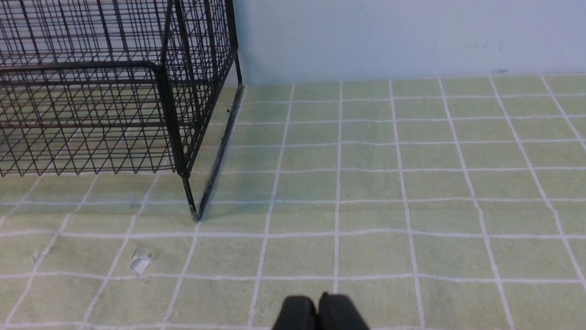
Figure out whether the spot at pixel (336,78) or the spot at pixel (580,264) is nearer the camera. spot at pixel (580,264)
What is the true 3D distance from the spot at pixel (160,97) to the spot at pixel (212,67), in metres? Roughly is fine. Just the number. 0.18
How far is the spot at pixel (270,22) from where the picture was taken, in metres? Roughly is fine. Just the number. 0.62
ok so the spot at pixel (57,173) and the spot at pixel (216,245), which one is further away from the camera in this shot spot at pixel (57,173)
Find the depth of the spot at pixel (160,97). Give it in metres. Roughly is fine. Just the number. 0.37
